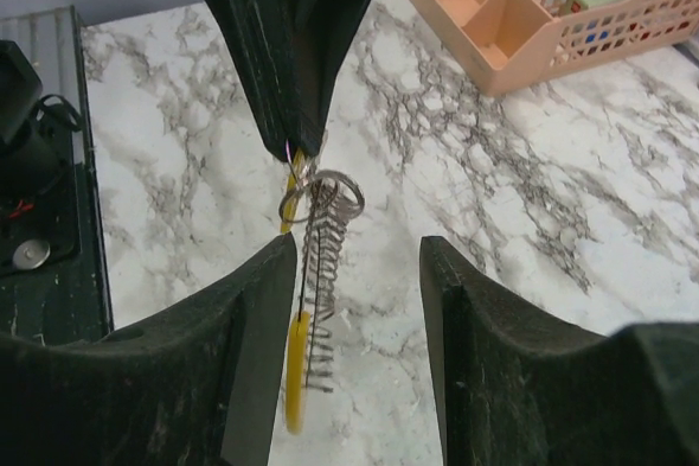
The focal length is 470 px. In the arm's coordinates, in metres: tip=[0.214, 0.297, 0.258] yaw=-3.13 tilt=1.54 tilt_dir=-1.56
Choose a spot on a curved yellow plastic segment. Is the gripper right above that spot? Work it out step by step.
Curved yellow plastic segment: pixel (299, 160)
Spot straight below the gripper: (354, 412)
Error right in the image: about -0.019 m
Error up in the image: about 0.019 m
Image right, in the arm's axes = (cos(yaw), sin(yaw)) = (cos(-3.13), sin(-3.13)) = (-1.000, -0.012)
Image up, in the arm's axes = (-sin(yaw), cos(yaw)) = (0.012, -1.000)
Move = error right * image right + error up * image up = -0.019 * (-1.000, -0.012) + 0.019 * (0.012, -1.000) = (0.019, -0.019) m
Target = tip + move = (0.214, 0.297) + (0.019, -0.019) = (0.233, 0.278) m
Distance to move = sqrt(0.019^2 + (-0.019)^2) = 0.027 m
Lined up (within 0.02 m)? 0.027 >= 0.02, so no
